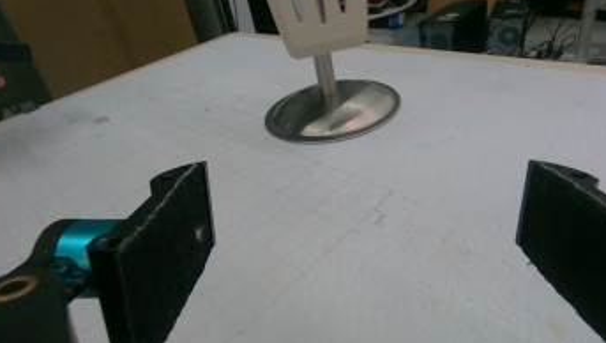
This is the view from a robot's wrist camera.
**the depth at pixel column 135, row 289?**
Roughly 6.7 cm.

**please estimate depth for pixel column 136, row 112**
Roughly 53.7 cm.

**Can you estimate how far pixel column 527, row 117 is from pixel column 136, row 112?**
Roughly 47.5 cm.

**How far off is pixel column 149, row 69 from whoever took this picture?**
Roughly 71.3 cm.

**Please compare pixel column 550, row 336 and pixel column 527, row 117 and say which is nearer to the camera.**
Pixel column 550, row 336.

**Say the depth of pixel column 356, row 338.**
Roughly 19.1 cm.

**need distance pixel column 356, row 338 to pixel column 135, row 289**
Roughly 15.0 cm.

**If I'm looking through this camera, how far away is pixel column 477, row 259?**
Roughly 21.4 cm.

